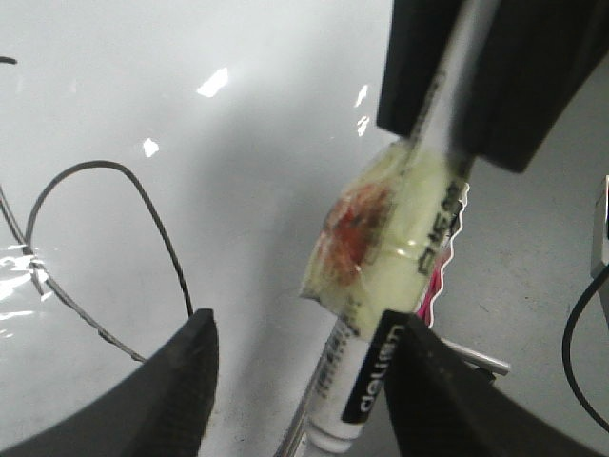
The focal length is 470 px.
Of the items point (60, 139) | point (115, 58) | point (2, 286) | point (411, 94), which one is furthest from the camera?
point (115, 58)

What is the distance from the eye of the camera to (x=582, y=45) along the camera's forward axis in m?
0.080

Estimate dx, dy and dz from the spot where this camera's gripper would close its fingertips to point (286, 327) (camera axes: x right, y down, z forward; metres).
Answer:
(-0.009, 0.026, 0.116)

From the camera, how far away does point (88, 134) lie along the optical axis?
18.4 centimetres

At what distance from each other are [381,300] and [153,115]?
0.539 ft

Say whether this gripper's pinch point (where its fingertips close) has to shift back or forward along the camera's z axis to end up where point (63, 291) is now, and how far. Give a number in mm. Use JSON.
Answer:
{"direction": "forward", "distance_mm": 51}

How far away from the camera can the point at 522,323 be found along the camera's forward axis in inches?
45.17

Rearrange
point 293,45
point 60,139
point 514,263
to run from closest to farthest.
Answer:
point 60,139 < point 293,45 < point 514,263

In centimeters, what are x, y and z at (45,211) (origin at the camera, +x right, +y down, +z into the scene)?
(-9.2, 0.1, 16.8)

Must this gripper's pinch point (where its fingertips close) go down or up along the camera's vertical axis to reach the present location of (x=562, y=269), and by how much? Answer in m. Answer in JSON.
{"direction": "down", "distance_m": 0.099}

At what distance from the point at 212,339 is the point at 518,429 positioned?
60mm

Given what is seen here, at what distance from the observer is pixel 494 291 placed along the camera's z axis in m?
1.164

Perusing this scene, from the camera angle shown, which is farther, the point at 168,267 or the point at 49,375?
the point at 168,267

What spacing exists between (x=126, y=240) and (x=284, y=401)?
0.348ft

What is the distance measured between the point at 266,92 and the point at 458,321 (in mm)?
1004

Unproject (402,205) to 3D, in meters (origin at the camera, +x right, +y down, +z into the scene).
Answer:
(0.014, -0.001, 0.067)

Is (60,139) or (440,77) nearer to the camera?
(440,77)

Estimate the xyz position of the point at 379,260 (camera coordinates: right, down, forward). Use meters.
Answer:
(0.011, 0.007, 0.068)

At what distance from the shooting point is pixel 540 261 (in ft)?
3.450

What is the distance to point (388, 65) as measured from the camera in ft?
0.252

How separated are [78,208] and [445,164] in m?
0.151

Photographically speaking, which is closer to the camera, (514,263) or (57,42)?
(57,42)

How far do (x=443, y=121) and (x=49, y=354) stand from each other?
0.155m

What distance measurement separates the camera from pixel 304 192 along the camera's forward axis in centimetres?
25.8

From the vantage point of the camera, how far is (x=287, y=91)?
26.3 cm

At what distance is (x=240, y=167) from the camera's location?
23.1 centimetres

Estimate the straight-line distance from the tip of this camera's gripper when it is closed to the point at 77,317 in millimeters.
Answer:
97
